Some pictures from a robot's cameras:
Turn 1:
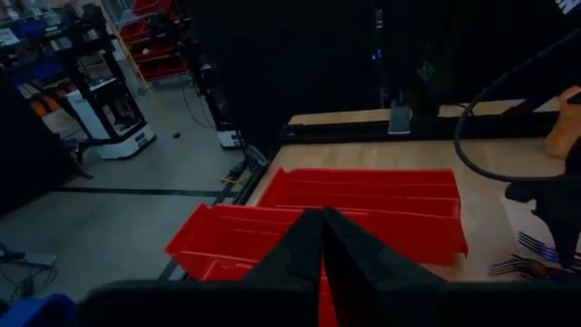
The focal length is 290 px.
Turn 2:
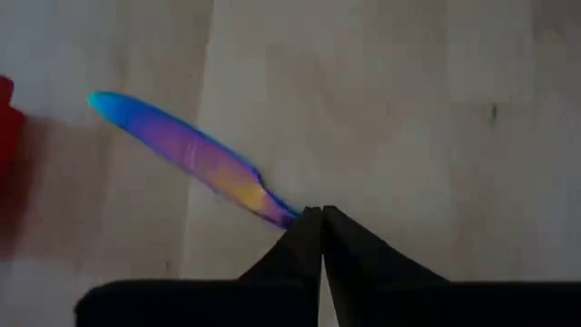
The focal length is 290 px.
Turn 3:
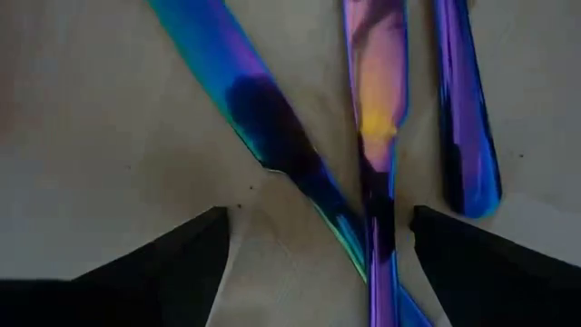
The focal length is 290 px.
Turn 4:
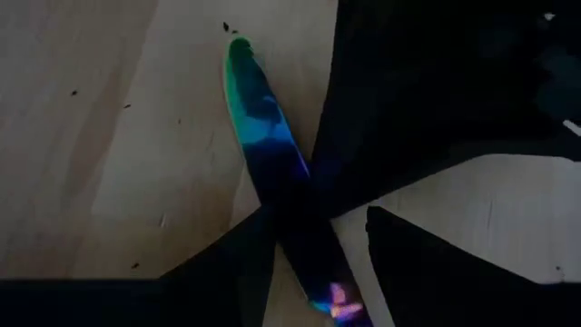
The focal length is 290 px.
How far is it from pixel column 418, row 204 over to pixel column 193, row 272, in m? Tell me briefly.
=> Around 0.09 m, point to point.
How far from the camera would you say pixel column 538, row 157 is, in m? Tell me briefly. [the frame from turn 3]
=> Estimated at 0.08 m.
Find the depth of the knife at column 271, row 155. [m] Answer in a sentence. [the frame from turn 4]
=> I'd say 0.10 m.
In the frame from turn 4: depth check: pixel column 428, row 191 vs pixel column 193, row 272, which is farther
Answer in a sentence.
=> That would be pixel column 428, row 191.
